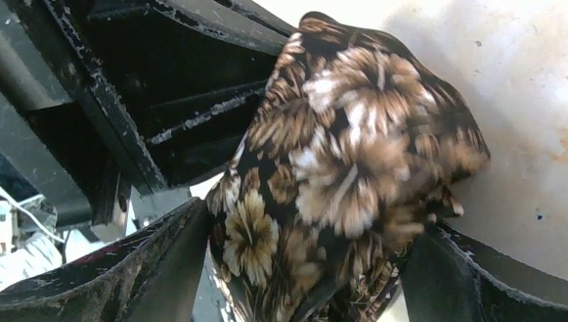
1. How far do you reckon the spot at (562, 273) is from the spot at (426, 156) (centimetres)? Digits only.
5.0
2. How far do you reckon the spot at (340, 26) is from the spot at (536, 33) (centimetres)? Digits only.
5.3
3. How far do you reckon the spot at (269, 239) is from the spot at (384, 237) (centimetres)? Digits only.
2.8
